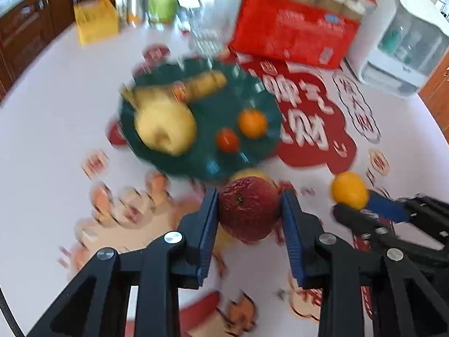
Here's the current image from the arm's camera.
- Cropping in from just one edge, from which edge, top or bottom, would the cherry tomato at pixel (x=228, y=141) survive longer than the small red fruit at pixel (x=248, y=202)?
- Bottom
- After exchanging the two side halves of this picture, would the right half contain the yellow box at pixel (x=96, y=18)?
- Yes
